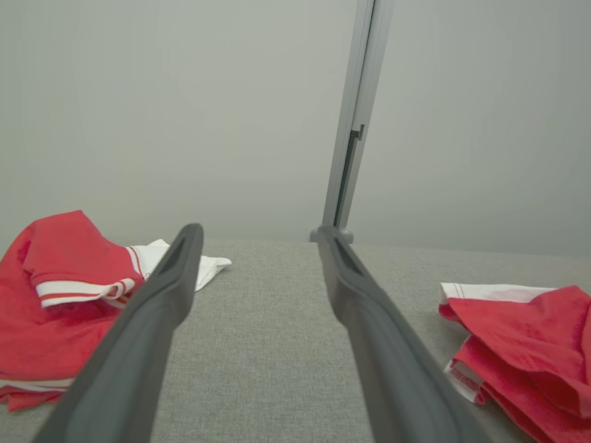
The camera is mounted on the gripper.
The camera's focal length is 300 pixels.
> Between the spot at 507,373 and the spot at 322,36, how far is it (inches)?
24.0
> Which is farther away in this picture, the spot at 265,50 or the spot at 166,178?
spot at 166,178
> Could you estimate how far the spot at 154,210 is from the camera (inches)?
28.2
